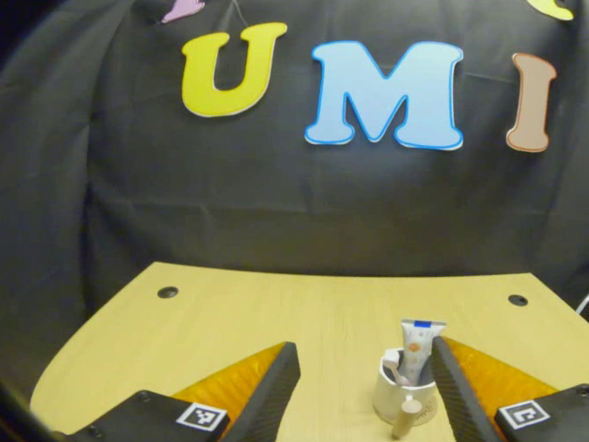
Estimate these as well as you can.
What's the camera's distance to the spot at pixel column 523, row 174, in mm?
roughly 551 millimeters

how far away is the spot at pixel column 448, row 220 from the camera in this shot
Answer in mm.
roughly 656 millimeters

Which of these is closer to the viewer: the spot at pixel column 487, row 321 or the spot at pixel column 281, row 152?
the spot at pixel column 487, row 321

The spot at pixel column 260, row 349 or the spot at pixel column 386, row 438: which one is nearer the camera?
the spot at pixel column 386, row 438

What's the straight distance from the spot at pixel column 487, row 321 over to the spot at pixel column 523, row 174, in mm?
roughly 458 millimeters

